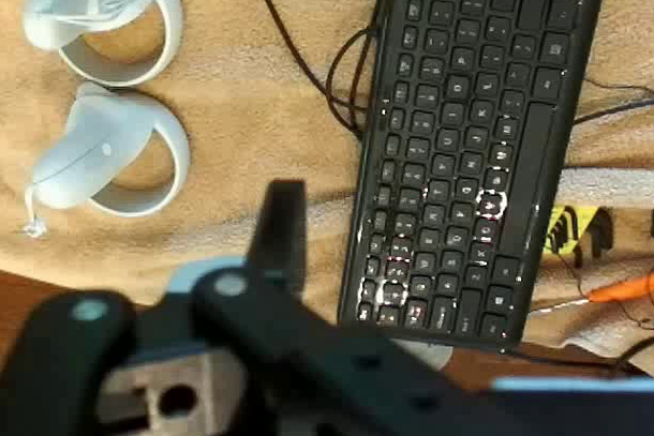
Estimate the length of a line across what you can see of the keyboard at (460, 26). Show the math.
Real size ≈ 13.7 cm
Endpoints: (381, 13), (588, 47)
Size in the image = √((588 − 381)² + (47 − 13)²) = 210 px
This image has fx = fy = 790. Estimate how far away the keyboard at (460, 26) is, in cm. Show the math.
Distance = focal length × real size ÷ size in the image = 790 × 13.7 ÷ 210 = 51.5 cm
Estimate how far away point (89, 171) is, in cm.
50.1
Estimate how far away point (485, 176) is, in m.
0.543
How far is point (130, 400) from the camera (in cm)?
11.0
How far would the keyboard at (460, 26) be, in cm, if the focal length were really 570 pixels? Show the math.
Distance = focal length × real size ÷ size in the image = 570 × 13.7 ÷ 210 = 37.2 cm
